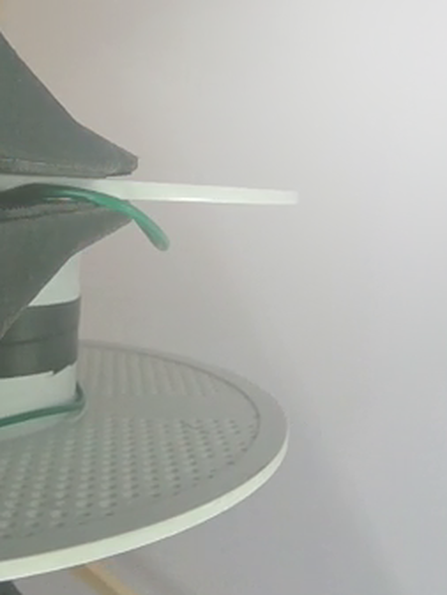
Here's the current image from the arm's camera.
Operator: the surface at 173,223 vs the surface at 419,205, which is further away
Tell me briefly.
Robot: The more distant is the surface at 173,223.
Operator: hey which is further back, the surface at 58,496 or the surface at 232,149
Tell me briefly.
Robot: Looks like the surface at 232,149.
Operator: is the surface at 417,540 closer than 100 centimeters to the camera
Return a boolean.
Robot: true
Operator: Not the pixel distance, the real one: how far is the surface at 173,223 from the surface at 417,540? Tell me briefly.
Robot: About 30.3 centimeters.
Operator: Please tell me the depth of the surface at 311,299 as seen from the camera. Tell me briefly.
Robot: Approximately 57.4 centimeters.
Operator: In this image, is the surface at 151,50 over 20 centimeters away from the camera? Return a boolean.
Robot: true
